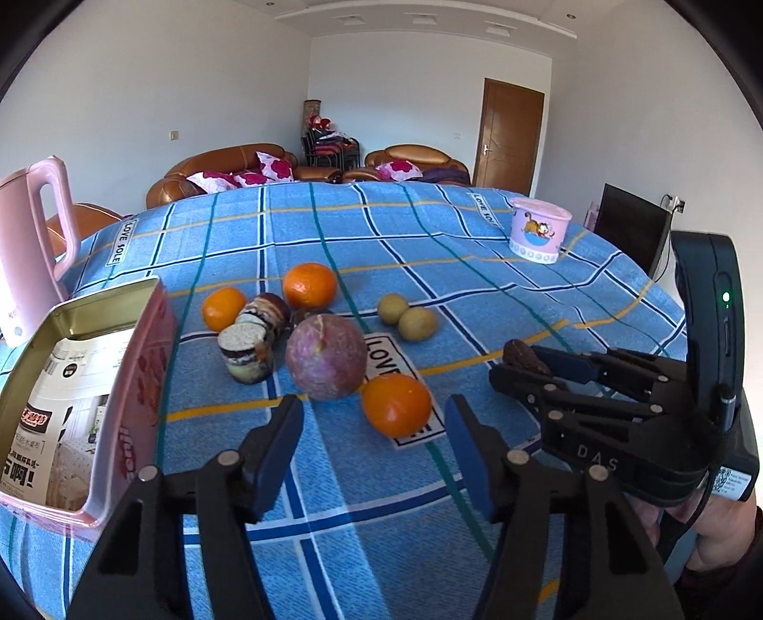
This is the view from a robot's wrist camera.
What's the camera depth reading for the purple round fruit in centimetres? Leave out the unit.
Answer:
14.4
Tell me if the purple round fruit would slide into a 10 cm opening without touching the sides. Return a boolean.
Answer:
True
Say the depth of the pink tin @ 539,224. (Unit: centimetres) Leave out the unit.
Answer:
35.3
